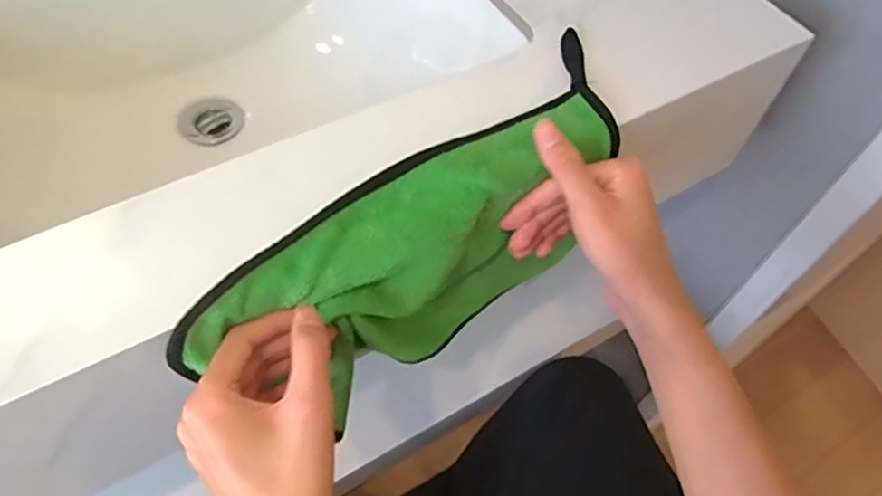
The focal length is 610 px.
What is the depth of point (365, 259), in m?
0.37
